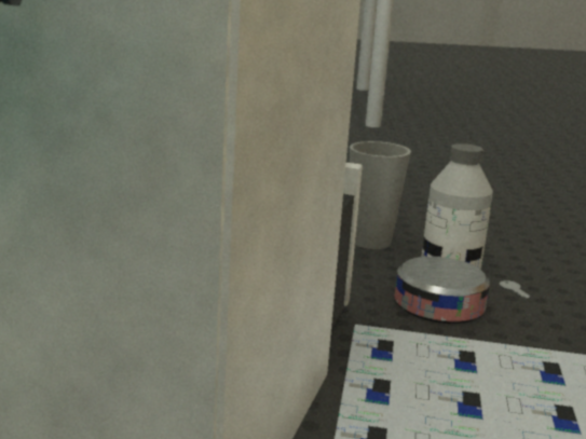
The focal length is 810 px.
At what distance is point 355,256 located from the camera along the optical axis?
89.3 cm

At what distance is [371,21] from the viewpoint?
181.4 cm

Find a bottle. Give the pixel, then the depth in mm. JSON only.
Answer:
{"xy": [459, 208], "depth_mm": 805}

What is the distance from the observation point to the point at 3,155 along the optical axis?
38.8cm

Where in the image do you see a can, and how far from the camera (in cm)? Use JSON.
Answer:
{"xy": [441, 289], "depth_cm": 73.9}

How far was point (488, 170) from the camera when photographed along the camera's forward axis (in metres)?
1.262

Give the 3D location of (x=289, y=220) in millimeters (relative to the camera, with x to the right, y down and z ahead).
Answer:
(-2, 1, 464)

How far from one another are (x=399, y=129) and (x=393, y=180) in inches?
24.76

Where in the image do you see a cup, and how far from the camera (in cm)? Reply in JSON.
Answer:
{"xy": [379, 190], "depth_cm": 88.7}

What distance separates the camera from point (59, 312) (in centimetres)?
40.7

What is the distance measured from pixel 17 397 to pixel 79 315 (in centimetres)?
7.2

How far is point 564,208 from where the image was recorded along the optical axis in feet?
3.621

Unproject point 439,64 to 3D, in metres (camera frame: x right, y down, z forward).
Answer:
(0.413, -0.439, 2.318)

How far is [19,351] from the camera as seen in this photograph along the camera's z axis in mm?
424

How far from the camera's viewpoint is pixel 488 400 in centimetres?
62.9
